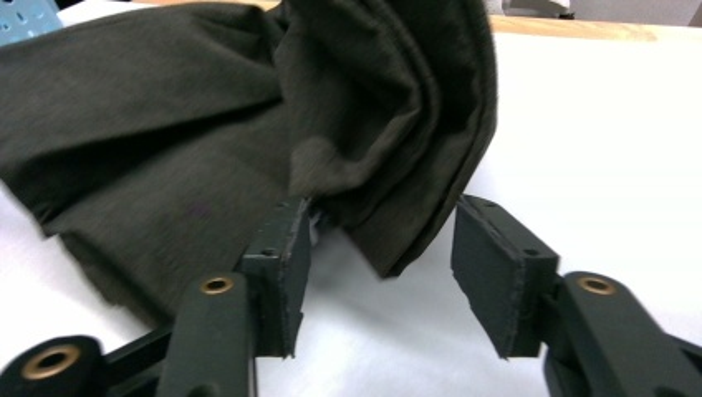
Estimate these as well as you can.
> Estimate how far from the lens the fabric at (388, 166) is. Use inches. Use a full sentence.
Looking through the camera, the fabric at (388, 166) is about 4.5 in away.
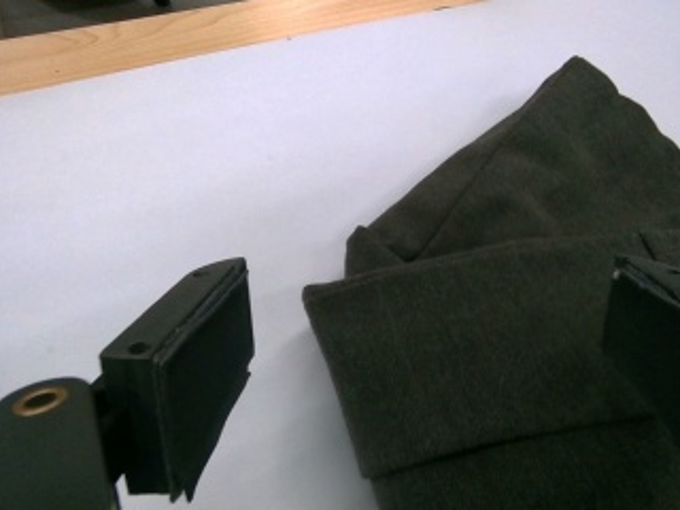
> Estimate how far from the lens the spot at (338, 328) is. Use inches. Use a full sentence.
Looking through the camera, the spot at (338, 328) is about 4.9 in away.
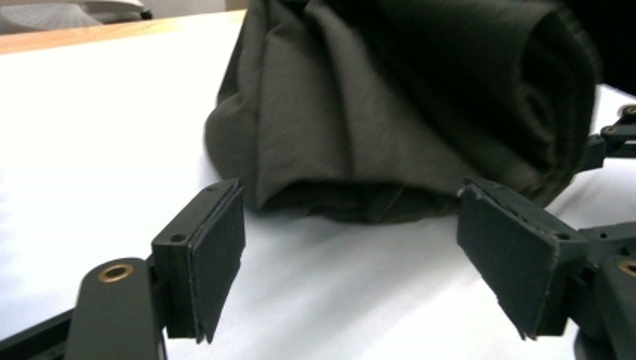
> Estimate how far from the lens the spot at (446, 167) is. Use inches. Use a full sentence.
Looking through the camera, the spot at (446, 167) is about 6.9 in away.
